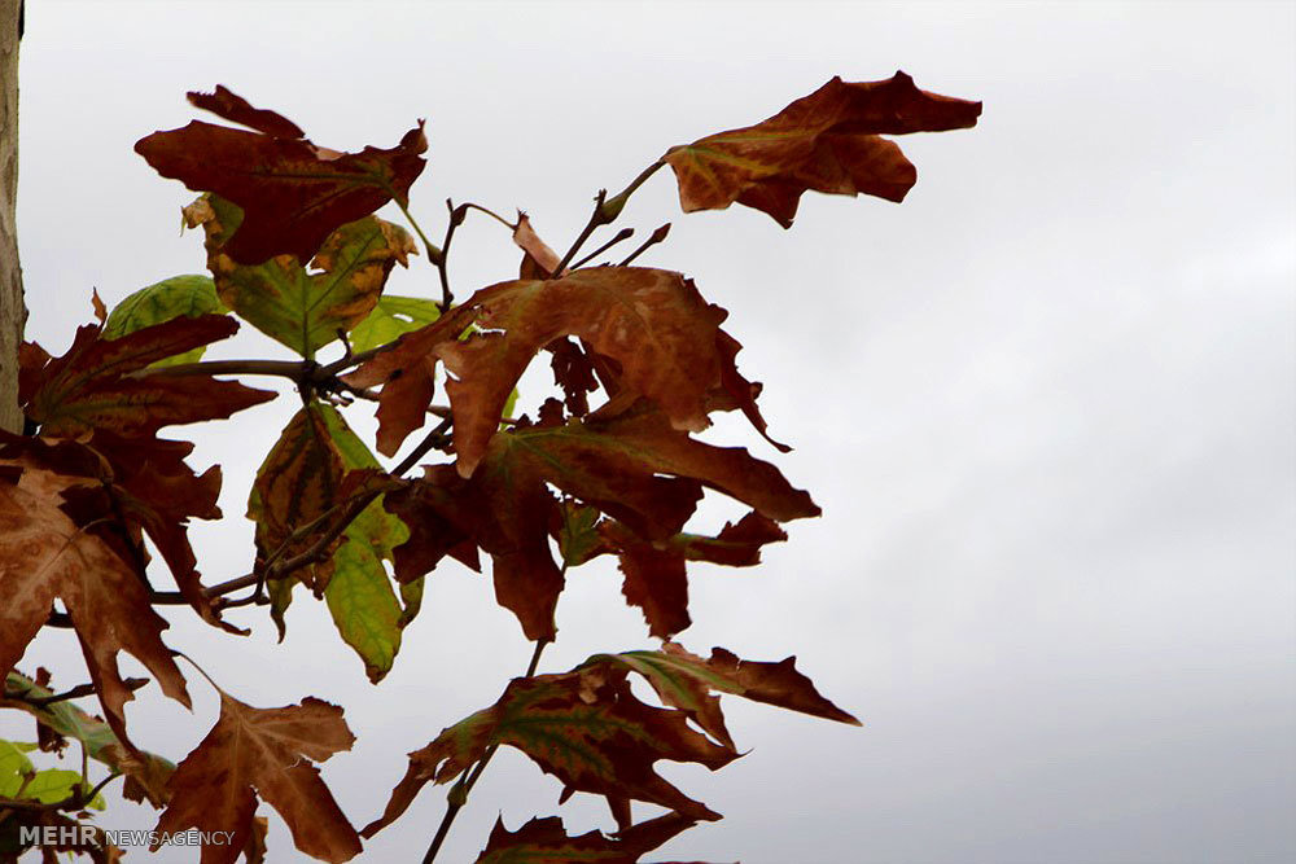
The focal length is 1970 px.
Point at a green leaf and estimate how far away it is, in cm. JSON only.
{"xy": [355, 556], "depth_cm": 104.8}
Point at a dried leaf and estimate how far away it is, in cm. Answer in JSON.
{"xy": [572, 741], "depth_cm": 87.6}
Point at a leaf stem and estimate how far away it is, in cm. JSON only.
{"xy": [607, 211], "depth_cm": 81.5}
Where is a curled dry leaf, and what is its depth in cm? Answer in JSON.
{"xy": [591, 477], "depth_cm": 81.1}
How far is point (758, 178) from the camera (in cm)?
78.5
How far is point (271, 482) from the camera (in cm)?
100.3
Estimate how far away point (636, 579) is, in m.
0.910
